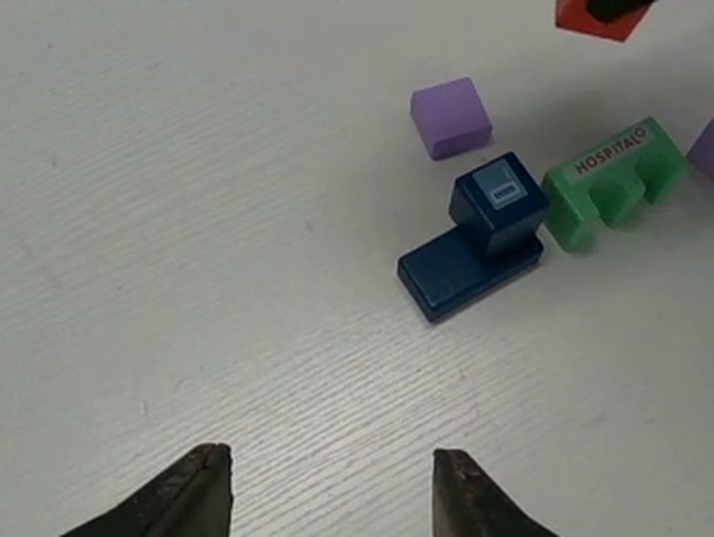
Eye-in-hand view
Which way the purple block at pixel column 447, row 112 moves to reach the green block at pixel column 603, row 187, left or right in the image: right.
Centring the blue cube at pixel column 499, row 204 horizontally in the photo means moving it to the left.
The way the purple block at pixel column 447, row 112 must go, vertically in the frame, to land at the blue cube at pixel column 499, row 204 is down.
